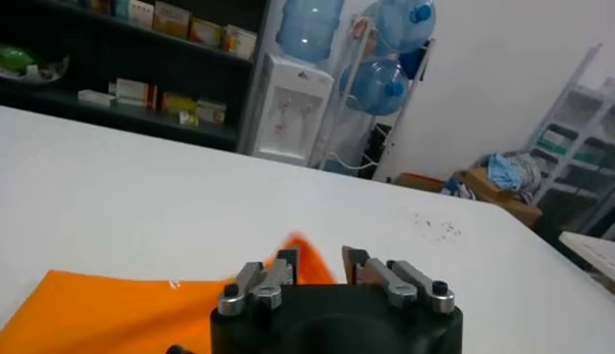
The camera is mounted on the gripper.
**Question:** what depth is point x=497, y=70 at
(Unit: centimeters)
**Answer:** around 204.9 cm

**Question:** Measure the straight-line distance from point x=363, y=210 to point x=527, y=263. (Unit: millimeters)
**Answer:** around 340 mm

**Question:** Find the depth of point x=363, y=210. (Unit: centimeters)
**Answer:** around 59.4 cm

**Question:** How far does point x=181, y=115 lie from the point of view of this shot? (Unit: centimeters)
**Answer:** around 152.3 cm

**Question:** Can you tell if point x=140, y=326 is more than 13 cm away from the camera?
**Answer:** yep

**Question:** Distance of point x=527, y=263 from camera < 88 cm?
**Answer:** yep

